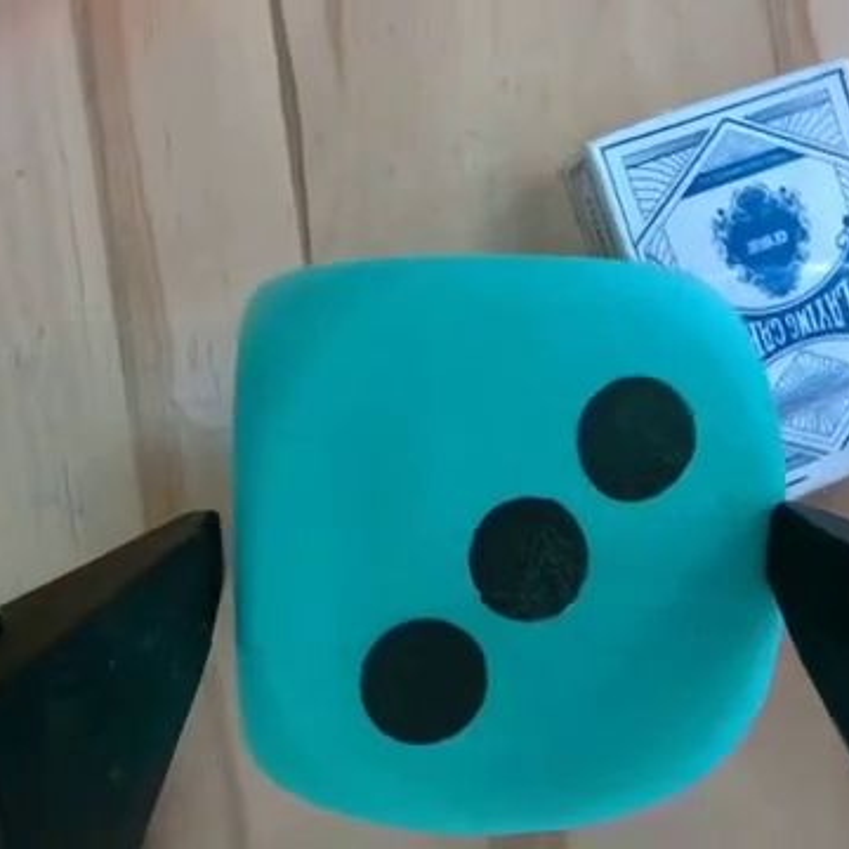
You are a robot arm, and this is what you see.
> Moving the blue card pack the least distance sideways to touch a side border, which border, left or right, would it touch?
right
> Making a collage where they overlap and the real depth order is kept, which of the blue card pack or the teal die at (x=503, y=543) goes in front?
the teal die
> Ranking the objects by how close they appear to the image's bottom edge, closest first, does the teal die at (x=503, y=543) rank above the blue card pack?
yes
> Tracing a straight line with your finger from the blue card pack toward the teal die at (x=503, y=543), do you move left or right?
left
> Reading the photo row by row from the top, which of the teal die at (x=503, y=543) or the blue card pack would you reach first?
the blue card pack
